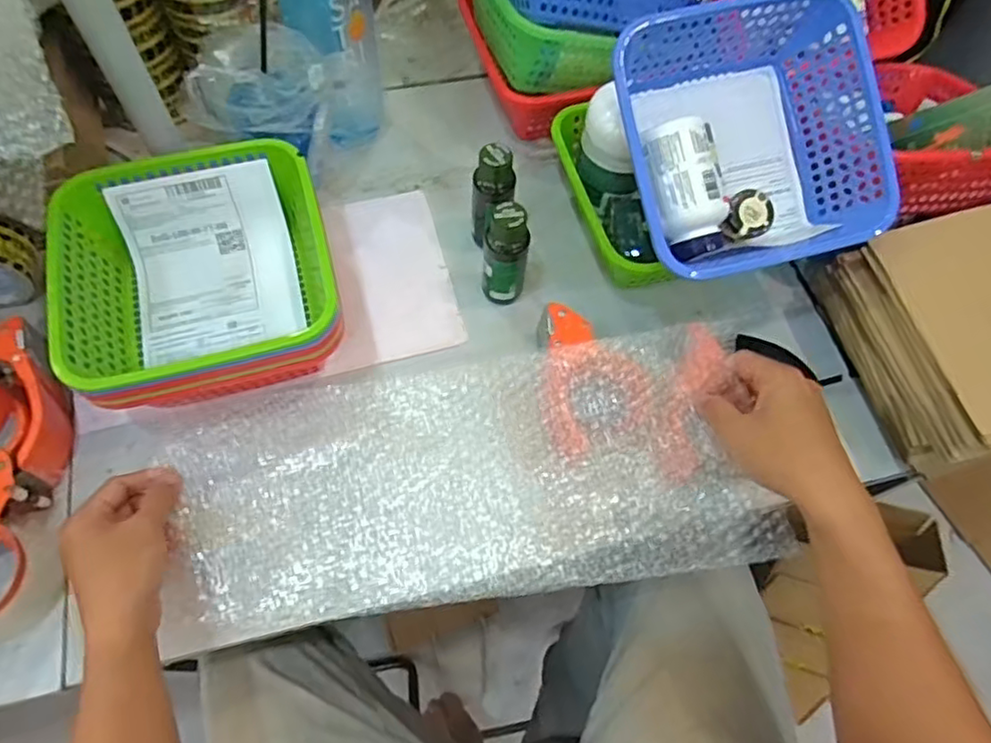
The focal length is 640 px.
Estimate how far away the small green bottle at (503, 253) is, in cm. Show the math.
Opposite edges: (513, 201), (497, 304)
Real size ≈ 10.1 cm
Size in the image = √((513 − 497)² + (304 − 201)²) = 104 px
Distance from the camera = focal length × real size / size in the image = 640 × 10.1 / 104 = 62.2 cm
